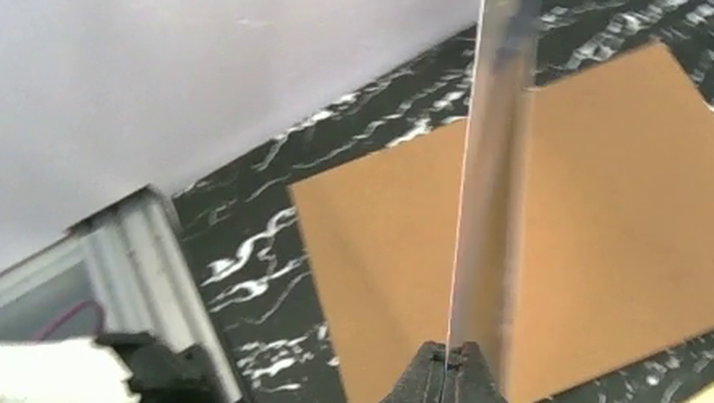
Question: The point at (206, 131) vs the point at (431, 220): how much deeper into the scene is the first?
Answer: 11.0 centimetres

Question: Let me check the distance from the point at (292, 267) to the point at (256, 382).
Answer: 11.4 centimetres

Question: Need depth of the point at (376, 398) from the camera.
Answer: 57.3 centimetres

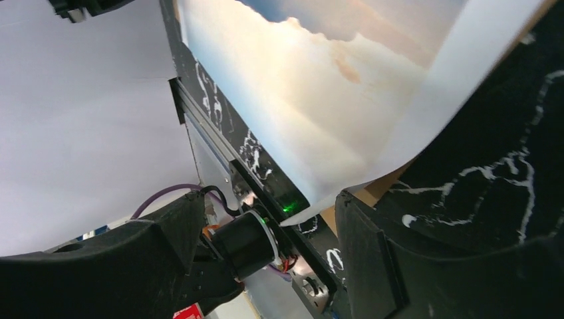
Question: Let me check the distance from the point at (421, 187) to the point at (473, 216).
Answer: 2.4 centimetres

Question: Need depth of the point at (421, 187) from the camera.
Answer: 13.1 centimetres

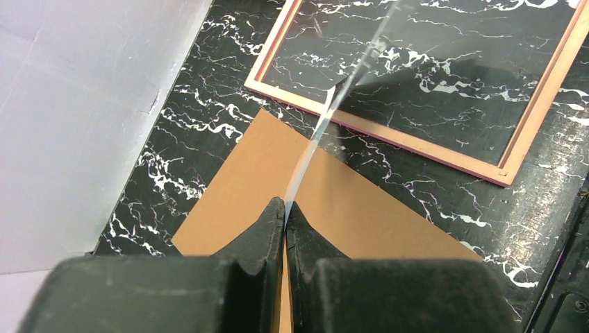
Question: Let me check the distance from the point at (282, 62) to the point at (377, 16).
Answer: 17.8 centimetres

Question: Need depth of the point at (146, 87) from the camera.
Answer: 64.1 centimetres

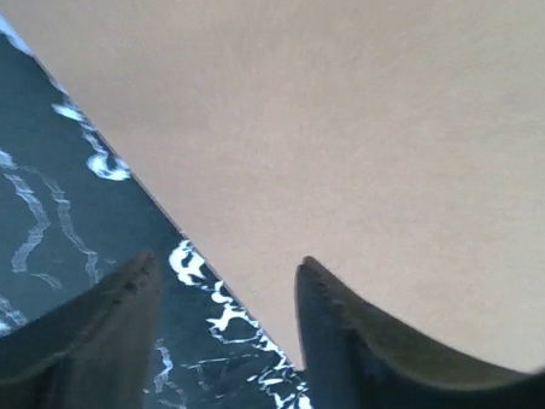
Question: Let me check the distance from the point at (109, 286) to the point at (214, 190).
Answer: 14.6 centimetres

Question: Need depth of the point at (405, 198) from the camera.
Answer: 29.7 centimetres

